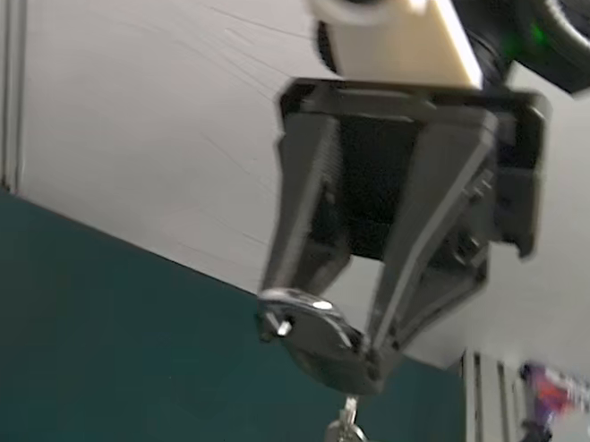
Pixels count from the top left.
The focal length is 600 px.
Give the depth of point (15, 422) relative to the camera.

56.7 centimetres.

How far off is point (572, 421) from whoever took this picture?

51.8 centimetres.

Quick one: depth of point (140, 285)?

78.3 centimetres.

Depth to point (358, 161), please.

23.9 centimetres.

